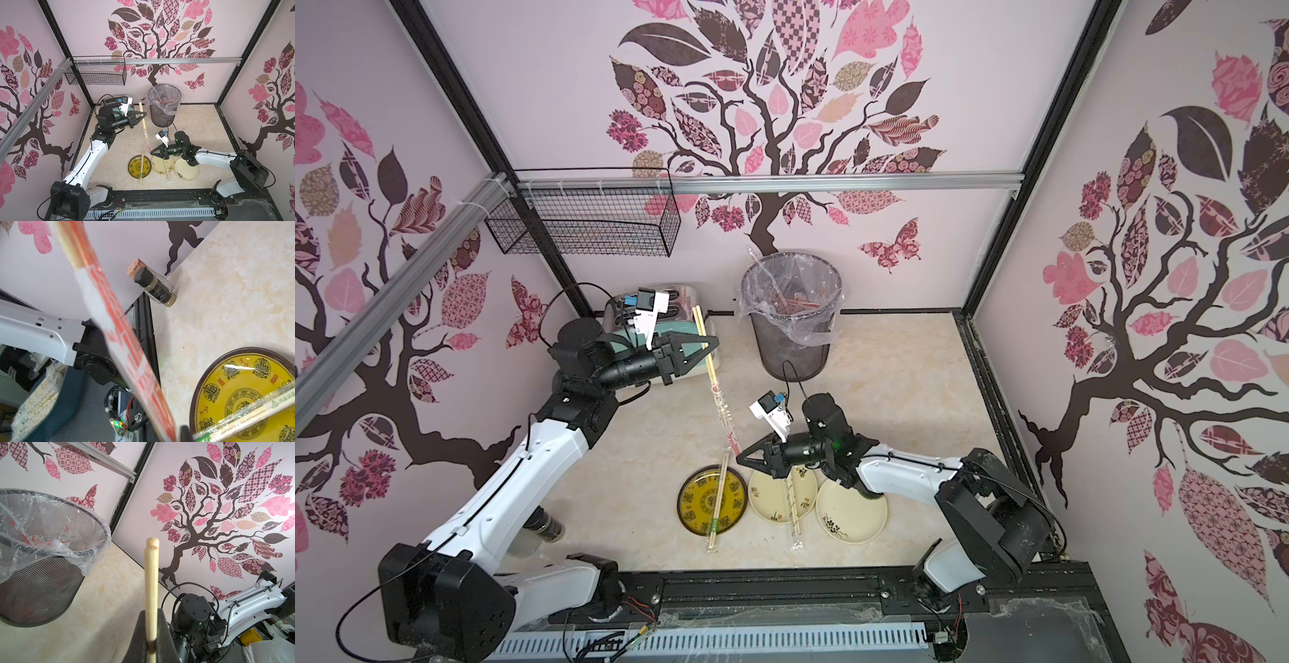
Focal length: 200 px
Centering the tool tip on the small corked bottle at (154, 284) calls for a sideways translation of 0.049 m left.
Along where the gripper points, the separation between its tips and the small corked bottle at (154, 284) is 0.392 m.
